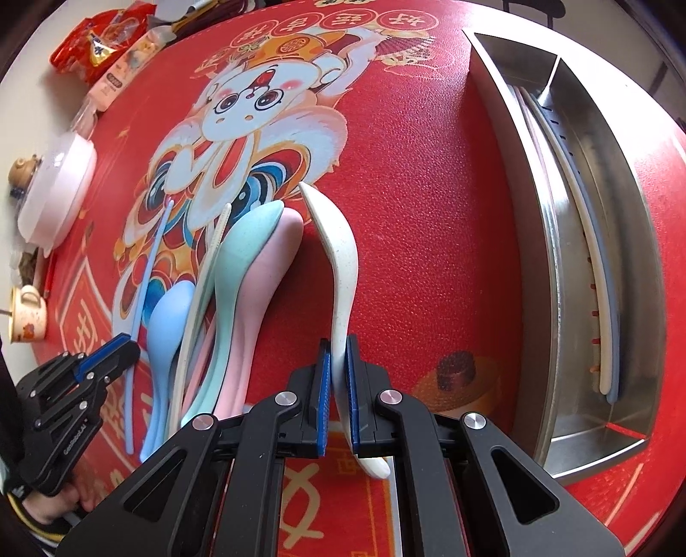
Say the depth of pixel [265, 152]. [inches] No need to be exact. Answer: It's roughly 7 in from the lens.
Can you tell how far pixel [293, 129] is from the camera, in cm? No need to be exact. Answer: The depth is 17 cm.
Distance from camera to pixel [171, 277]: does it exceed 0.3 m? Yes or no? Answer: No.
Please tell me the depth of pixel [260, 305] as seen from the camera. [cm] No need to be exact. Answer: It's 13 cm away.
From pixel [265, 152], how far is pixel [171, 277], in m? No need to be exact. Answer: That's roughly 0.11 m.
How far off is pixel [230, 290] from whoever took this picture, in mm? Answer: It's roughly 126 mm from the lens.
